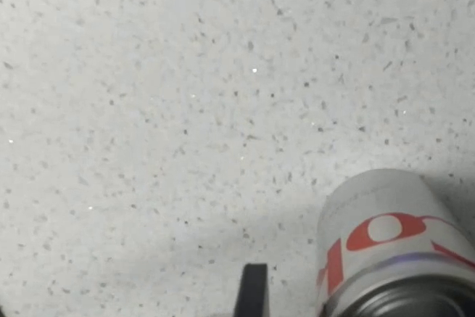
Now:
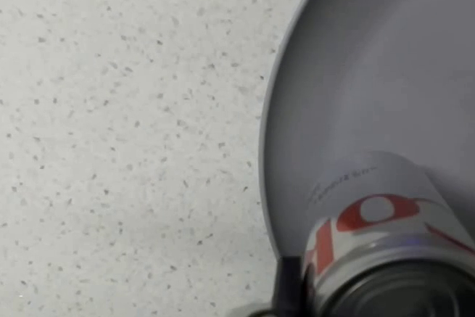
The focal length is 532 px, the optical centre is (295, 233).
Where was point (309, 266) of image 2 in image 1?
moved
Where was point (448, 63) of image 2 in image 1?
out of view
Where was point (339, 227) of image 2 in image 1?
moved
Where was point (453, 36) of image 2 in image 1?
out of view
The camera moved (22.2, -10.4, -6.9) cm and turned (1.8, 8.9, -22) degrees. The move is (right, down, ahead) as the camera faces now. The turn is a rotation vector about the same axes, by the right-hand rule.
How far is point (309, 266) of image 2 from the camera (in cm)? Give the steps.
Match in image 1: it moved, so can't triangulate
Depth by eye ≈ 15.9 cm
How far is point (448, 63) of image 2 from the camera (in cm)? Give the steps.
Match in image 1: out of view, so can't triangulate
Depth by eye ≈ 23.2 cm
